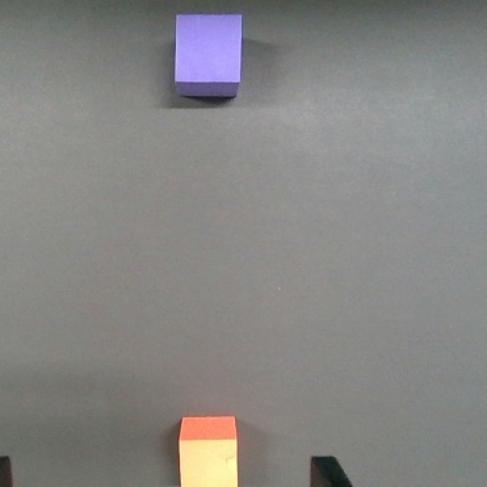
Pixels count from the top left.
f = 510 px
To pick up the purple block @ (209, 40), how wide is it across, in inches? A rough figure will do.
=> Approx. 2 inches
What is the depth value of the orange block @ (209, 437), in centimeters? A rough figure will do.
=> Approx. 53 centimeters
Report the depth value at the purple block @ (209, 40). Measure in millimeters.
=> Approx. 463 millimeters
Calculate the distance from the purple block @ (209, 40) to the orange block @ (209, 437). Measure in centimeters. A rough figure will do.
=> Approx. 39 centimeters
